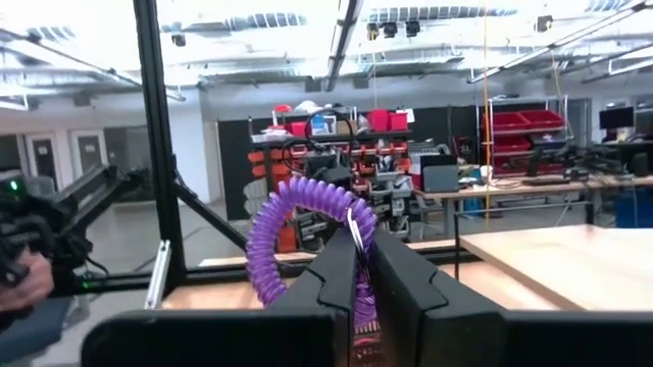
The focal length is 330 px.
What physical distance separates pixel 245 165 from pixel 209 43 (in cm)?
154.6

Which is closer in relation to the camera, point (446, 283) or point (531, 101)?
point (446, 283)

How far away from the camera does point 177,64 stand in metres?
4.11

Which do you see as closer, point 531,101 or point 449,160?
point 449,160

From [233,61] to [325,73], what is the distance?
1189mm

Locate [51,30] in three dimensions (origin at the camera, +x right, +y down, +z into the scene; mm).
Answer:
(-2885, -1613, 3394)

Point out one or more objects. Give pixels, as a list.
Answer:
- purple coil ring (296, 240)

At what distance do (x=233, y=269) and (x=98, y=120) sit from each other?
433.8 centimetres

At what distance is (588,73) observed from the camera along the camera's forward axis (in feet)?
14.08

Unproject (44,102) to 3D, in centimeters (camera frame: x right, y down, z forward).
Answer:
(-347.8, -100.8, 398.5)

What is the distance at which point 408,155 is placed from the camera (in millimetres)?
2378

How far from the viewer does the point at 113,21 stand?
3.39 m

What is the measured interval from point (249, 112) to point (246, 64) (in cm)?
61.8

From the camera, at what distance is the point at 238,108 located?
13.834 ft

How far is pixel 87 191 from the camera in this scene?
0.78m

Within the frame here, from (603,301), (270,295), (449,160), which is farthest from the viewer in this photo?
(449,160)

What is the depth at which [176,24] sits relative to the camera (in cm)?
364.1

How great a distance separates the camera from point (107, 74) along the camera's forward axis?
13.176 ft
